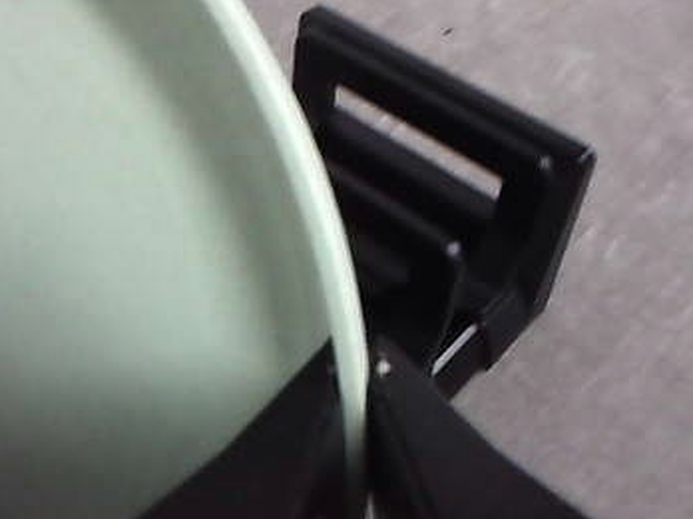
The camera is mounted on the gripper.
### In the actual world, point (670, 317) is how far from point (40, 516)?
25.1 cm

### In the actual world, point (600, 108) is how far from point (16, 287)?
33.3 cm

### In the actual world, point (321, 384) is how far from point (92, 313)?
5.5 cm

